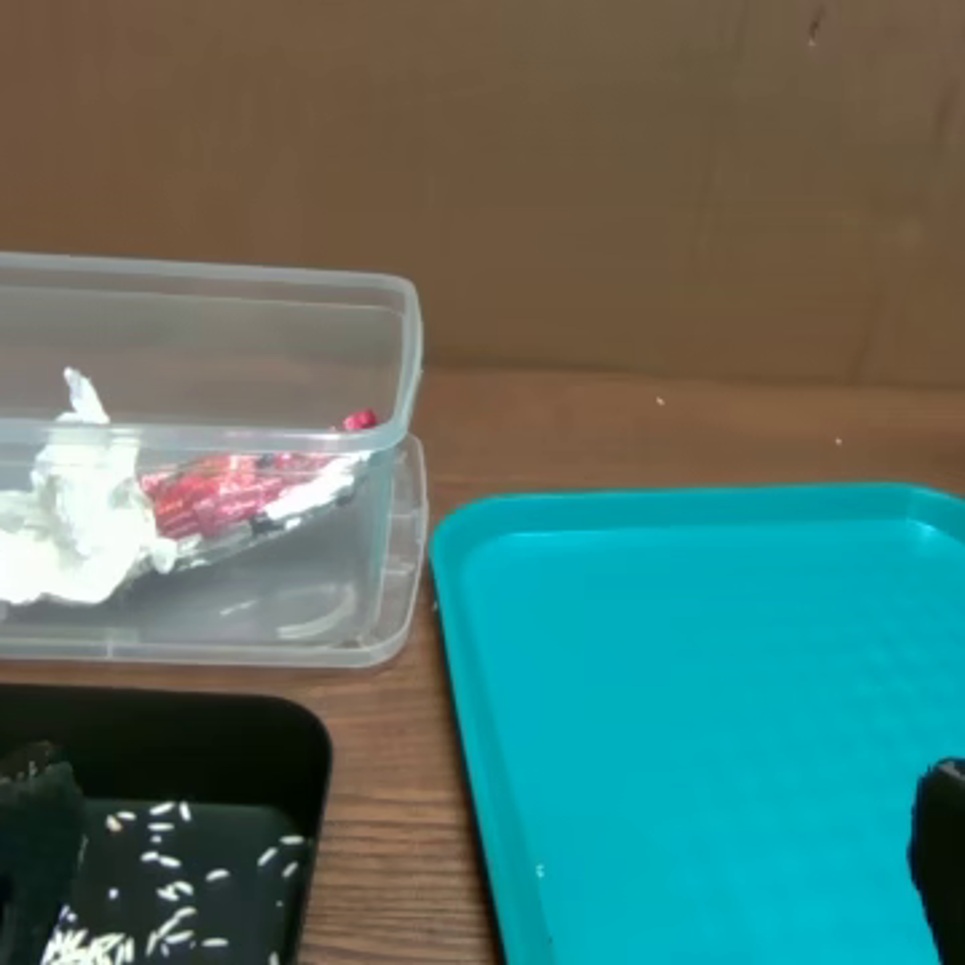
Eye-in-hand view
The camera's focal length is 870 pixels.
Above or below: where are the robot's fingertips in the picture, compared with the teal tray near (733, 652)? below
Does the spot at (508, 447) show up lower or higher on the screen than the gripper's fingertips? higher
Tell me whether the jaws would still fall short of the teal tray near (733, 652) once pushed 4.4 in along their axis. yes
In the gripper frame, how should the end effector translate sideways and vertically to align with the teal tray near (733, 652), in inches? right: 3.9 in; down: 6.1 in
